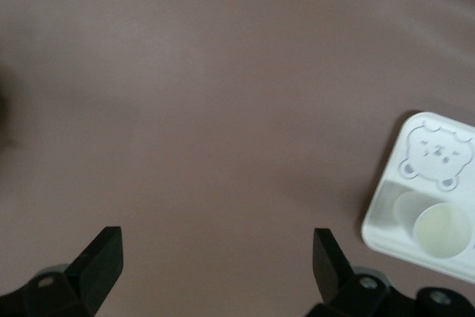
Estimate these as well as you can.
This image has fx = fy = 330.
Q: For a 4 inches opening, is the cup narrow enough? Yes or no?
A: yes
Q: In terms of distance to the camera, which is greater: the cup or the tray?
A: the tray
